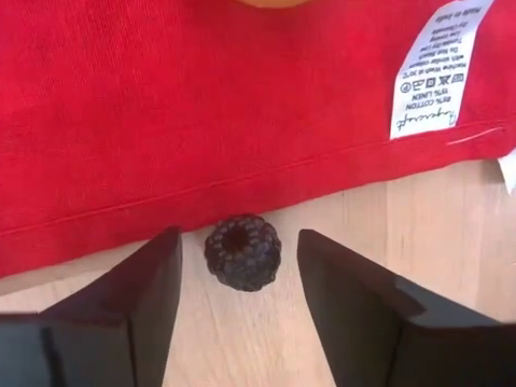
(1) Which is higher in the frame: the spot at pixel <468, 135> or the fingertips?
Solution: the spot at pixel <468, 135>
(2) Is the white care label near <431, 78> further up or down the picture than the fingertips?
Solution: up
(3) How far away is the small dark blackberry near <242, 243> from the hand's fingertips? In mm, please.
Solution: ~8 mm
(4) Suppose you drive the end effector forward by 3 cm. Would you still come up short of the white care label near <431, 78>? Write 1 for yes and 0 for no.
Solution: 0
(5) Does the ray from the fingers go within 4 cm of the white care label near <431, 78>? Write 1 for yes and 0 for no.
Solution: 0
